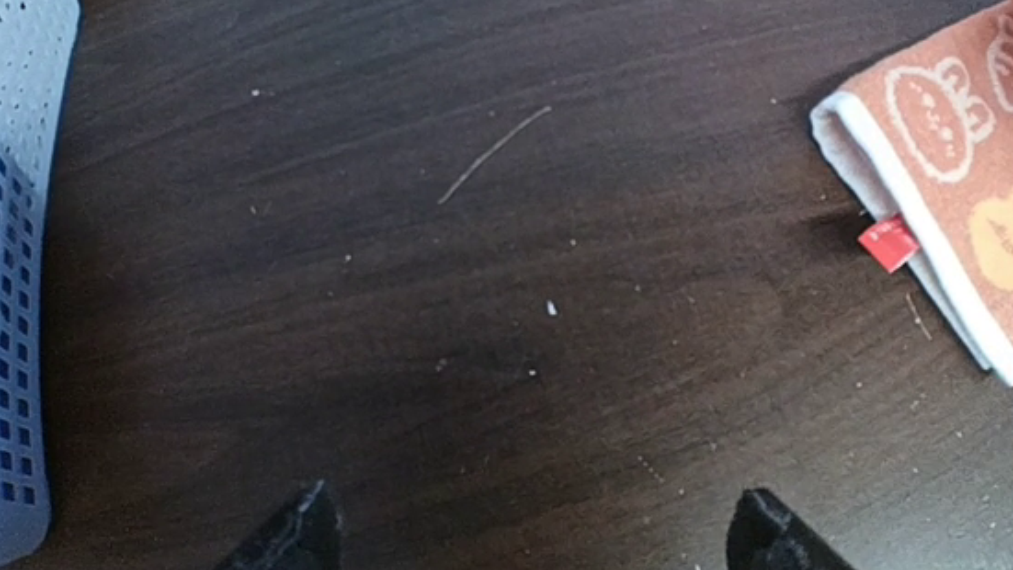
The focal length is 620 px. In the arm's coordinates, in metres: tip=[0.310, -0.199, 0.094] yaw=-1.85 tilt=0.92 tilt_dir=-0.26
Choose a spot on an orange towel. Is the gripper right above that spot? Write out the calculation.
Orange towel: at (966, 133)
Where the gripper would land: (540, 521)
Error right in the picture: about 0.174 m
Error up in the picture: about 0.127 m
Picture right, in the arm's axes = (cos(yaw), sin(yaw)) = (cos(-1.85), sin(-1.85)) = (-0.276, -0.961)
Picture up, in the arm's axes = (-sin(yaw), cos(yaw)) = (0.961, -0.276)
Move = error right * picture right + error up * picture up = 0.174 * (-0.276, -0.961) + 0.127 * (0.961, -0.276) = (0.074, -0.202) m
New position = tip + move = (0.310, -0.199) + (0.074, -0.202) = (0.384, -0.401) m
Length of the move = sqrt(0.074^2 + (-0.202)^2) = 0.215 m
Lined up (within 0.02 m)? 0.215 >= 0.02, so no
